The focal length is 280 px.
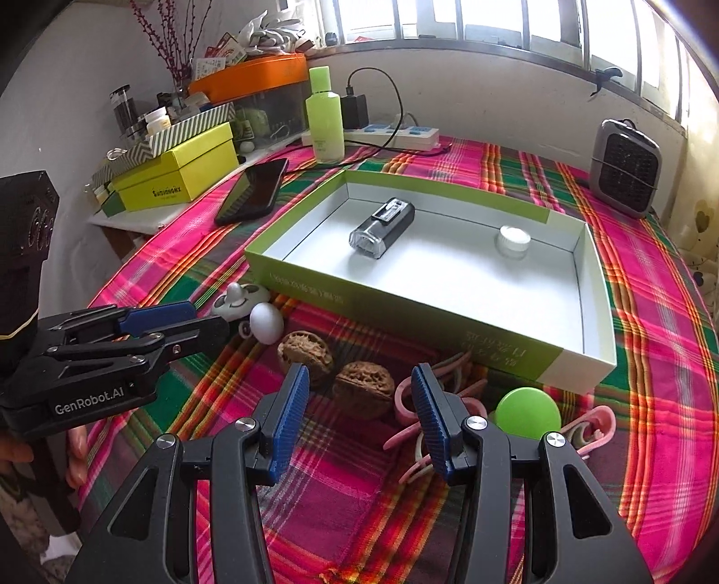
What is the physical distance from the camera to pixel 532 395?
0.323ft

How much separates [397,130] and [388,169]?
142 millimetres

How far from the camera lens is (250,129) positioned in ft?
1.623

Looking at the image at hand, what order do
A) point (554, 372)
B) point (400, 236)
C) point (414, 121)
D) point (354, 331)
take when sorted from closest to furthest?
point (554, 372) < point (354, 331) < point (400, 236) < point (414, 121)

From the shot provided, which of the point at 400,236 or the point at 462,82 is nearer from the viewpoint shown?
the point at 400,236

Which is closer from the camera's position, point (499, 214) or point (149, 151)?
point (499, 214)

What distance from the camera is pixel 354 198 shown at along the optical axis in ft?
0.912

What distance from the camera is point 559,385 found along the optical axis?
0.120 metres

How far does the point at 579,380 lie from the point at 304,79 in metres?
0.725

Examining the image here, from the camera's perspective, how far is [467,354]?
133 mm

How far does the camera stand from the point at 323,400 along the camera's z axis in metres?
0.142

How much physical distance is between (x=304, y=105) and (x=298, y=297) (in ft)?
2.044

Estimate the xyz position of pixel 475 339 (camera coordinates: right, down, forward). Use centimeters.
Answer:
(5.9, 1.9, 12.9)

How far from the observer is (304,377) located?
0.365 ft

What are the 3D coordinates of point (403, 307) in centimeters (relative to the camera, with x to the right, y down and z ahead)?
(2.3, 0.3, 14.0)

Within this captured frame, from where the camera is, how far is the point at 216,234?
0.276 meters

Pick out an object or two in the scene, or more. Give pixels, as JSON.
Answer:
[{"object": "tablecloth", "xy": [651, 314]}]

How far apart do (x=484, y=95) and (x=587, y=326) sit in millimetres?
534
